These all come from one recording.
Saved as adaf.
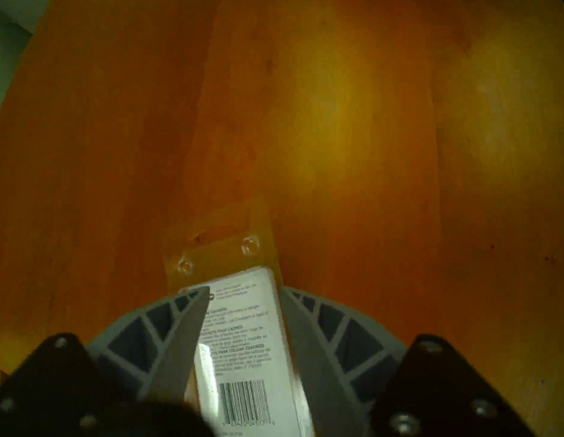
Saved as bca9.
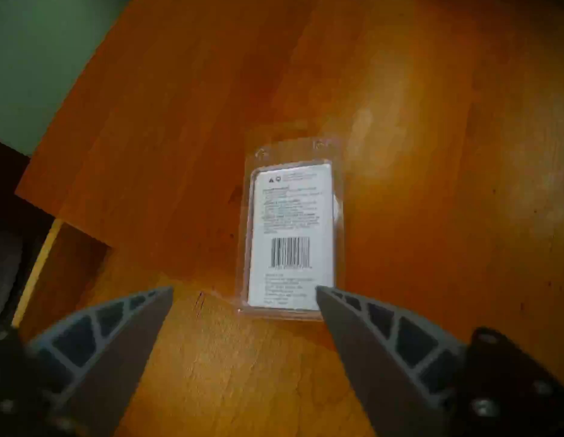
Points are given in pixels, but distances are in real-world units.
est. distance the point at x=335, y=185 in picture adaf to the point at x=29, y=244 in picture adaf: 244mm
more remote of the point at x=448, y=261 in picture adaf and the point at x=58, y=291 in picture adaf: the point at x=58, y=291 in picture adaf
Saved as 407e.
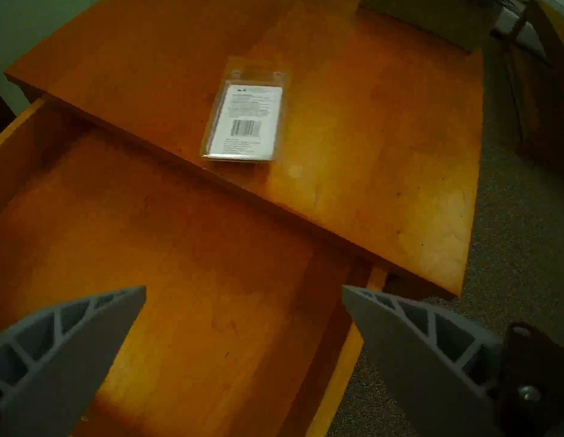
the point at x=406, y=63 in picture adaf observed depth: 185mm
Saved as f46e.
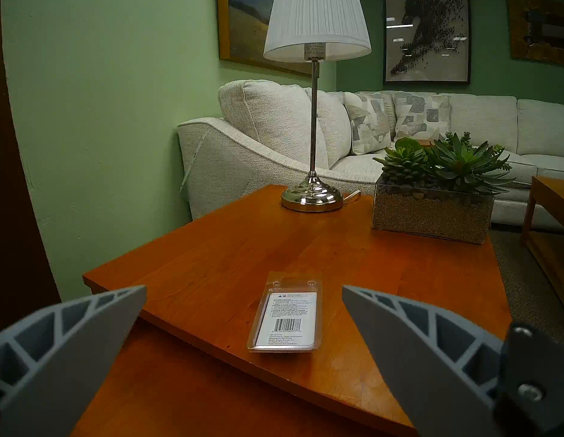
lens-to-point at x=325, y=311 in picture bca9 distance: 118mm
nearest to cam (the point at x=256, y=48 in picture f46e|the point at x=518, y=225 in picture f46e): the point at x=256, y=48 in picture f46e
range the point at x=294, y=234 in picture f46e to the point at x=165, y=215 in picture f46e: 670mm
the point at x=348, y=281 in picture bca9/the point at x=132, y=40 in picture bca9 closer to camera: the point at x=348, y=281 in picture bca9
